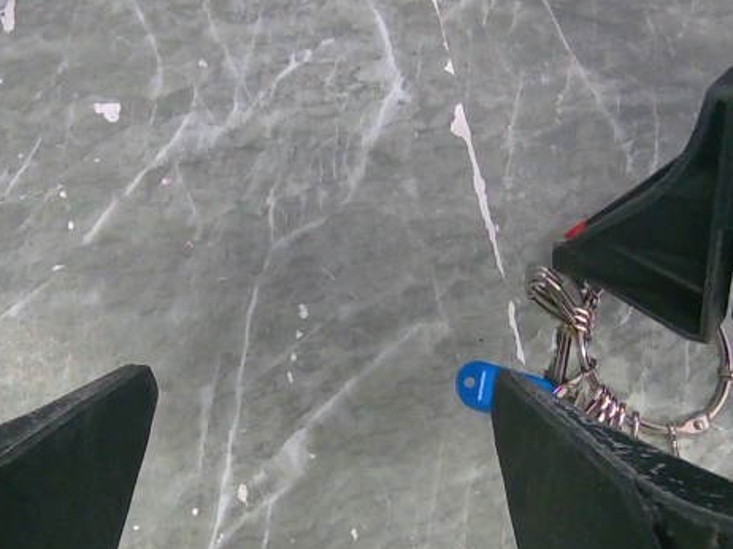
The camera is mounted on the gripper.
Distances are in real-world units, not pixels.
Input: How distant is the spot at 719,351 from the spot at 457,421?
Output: 14.8 cm
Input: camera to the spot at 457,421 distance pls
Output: 27.8 cm
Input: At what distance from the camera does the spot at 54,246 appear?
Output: 26.9 cm
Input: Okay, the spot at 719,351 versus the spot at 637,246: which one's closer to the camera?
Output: The spot at 637,246
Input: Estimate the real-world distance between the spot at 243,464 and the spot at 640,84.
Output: 30.9 cm
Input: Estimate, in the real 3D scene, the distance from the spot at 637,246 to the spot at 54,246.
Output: 24.9 cm
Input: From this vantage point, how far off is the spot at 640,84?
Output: 37.4 cm
